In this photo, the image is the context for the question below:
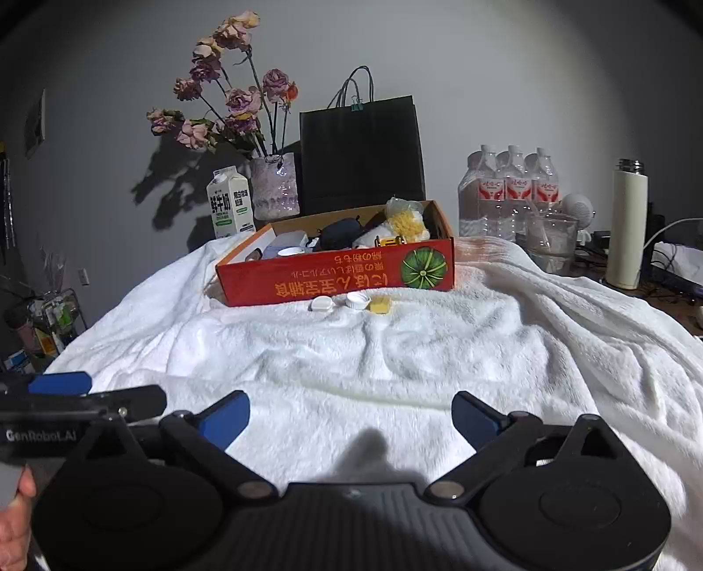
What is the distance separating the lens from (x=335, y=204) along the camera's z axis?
64.9 cm

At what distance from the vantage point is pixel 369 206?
629 mm

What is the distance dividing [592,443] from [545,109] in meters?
0.742

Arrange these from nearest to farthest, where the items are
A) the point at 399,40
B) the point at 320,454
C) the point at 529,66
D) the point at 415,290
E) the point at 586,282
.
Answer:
the point at 320,454, the point at 586,282, the point at 415,290, the point at 529,66, the point at 399,40

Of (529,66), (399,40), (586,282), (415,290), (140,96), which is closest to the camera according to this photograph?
(586,282)

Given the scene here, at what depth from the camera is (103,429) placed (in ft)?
0.218

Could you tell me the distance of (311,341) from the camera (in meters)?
0.307

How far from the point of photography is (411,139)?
54.2cm

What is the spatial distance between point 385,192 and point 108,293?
1338mm

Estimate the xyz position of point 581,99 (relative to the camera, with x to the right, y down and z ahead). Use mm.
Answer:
(505, -480, 465)

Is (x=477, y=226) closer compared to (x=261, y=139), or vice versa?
(x=261, y=139)

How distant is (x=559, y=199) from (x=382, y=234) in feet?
1.453

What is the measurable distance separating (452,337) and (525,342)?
67 millimetres

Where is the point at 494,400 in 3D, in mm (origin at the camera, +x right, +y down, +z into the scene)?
(98, 58, 207)

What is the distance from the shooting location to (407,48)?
1.754 ft

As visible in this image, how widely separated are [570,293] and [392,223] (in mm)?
249

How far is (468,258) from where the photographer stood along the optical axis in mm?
455

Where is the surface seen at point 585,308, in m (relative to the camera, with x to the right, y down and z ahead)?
(0.215, -0.007, 0.248)

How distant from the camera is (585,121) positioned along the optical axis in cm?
48.6

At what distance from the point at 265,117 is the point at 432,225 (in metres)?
0.425

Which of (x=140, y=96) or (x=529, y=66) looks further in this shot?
(x=140, y=96)

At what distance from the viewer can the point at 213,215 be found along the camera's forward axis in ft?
2.208
